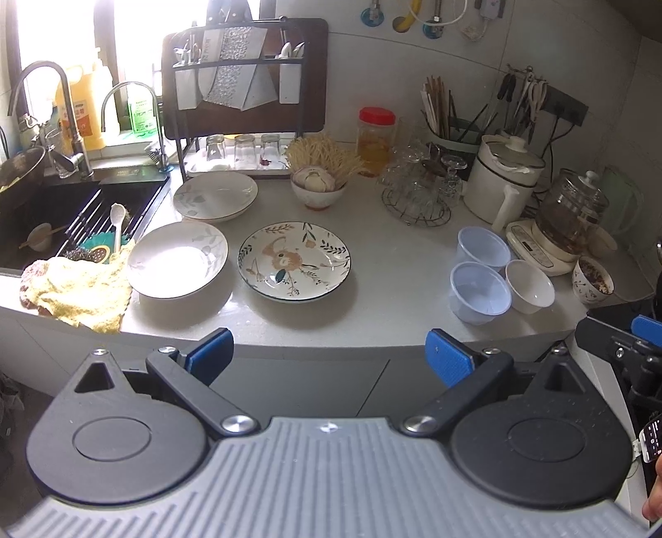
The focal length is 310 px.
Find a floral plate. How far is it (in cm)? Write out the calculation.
Location: (294, 260)
Opposite edges: (238, 262), (351, 262)
Apparent size = 351 - 238 = 113 px
Physical size ≈ 18.3 cm
Depth = focal length · physical size / apparent size = 310 · 18.3 / 113 = 50.2 cm
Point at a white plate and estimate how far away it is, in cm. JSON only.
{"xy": [176, 259], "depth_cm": 50.3}
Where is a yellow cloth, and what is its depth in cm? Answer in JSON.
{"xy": [79, 290], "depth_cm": 41.0}
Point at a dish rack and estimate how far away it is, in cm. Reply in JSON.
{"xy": [238, 63], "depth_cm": 50.8}
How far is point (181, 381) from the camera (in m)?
0.075
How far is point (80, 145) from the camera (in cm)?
60.8
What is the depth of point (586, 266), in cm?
55.6
